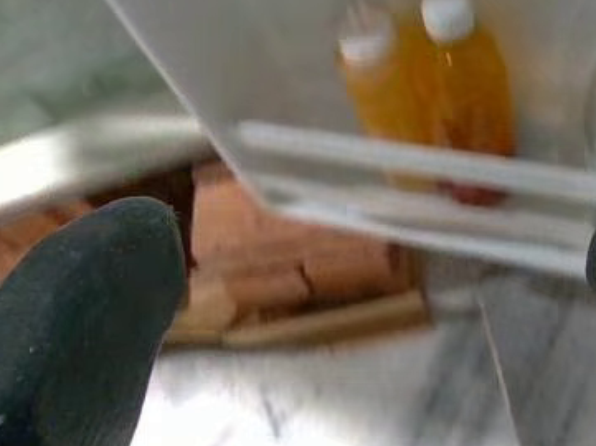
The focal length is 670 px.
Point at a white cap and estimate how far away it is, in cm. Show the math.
Pixel: (448, 12)
Edges: (423, 20), (473, 8)
Span in the image = sqrt((473 - 423)^2 + (20 - 8)^2) = 51 px
True span ≈ 3.0 cm
Distance = focal length * true span / span in the image = 670 * 3.0 / 51 = 39.4 cm
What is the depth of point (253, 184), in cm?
57.4
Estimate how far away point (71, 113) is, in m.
0.807
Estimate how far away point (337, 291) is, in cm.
81.9
